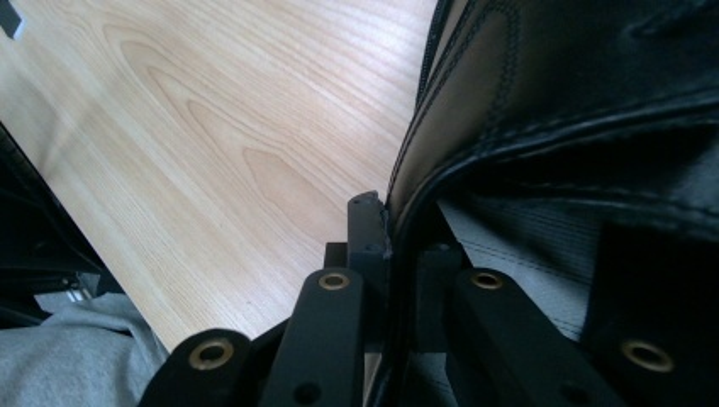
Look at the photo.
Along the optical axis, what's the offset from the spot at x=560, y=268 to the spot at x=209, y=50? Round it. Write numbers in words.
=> eleven centimetres
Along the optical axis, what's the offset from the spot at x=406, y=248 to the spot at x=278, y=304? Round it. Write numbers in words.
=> eleven centimetres
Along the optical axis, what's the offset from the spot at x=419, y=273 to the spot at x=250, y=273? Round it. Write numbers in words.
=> twelve centimetres
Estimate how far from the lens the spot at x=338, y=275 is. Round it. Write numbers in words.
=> eight centimetres
